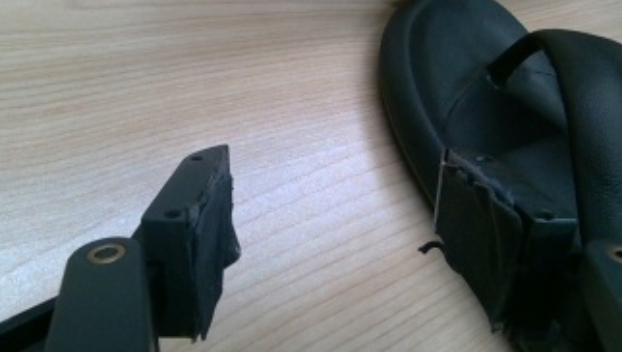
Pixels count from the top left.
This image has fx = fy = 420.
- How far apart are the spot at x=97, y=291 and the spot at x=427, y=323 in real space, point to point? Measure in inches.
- roughly 5.4 inches
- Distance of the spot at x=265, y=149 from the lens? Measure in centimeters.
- roughly 16.9 centimeters
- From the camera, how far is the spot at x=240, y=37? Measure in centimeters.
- roughly 18.6 centimeters
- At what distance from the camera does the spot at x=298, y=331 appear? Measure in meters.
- roughly 0.147 meters
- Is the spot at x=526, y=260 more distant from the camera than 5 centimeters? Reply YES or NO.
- YES
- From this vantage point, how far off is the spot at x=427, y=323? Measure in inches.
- roughly 6.5 inches
